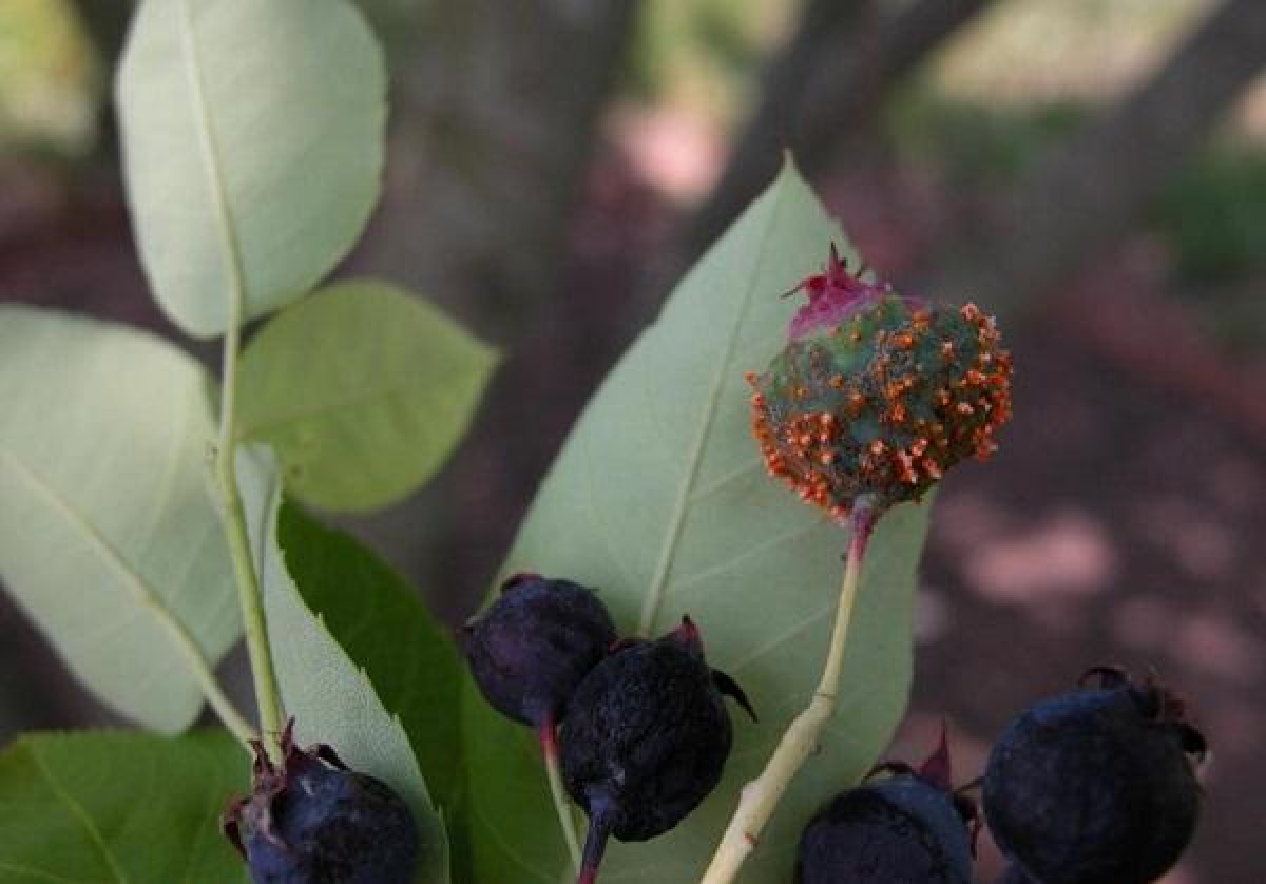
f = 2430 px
Input: what depth is the dark purple berry at column 536, row 646 at
Output: 11 cm
Input: What is the distance between the camera and the spot at pixel column 731, row 541?
Output: 13 cm
Input: How far is the infected serviceberry fruit at column 876, row 393 from me, looking through this camera?
Output: 11 cm
Input: Is it the case that the spot at pixel column 336, row 186 lies farther from the camera than the spot at pixel column 904, row 488?
Output: yep
Input: What's the distance from my viewpoint to the pink tip on fruit at column 832, row 298?
Output: 12 cm
